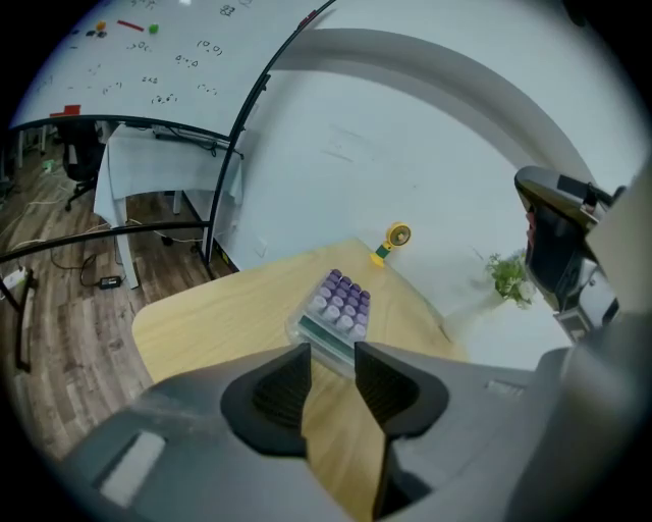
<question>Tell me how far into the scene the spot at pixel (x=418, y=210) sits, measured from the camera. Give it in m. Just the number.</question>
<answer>0.453</answer>
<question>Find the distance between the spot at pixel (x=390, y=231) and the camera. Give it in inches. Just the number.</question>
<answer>16.7</answer>
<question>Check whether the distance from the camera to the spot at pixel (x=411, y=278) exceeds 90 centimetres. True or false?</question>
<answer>false</answer>
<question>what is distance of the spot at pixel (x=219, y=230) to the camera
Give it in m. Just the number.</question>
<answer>0.946</answer>
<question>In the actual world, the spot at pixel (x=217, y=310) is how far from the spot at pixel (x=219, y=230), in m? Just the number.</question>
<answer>1.088</answer>
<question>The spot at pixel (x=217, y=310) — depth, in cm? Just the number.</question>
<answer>13.4</answer>
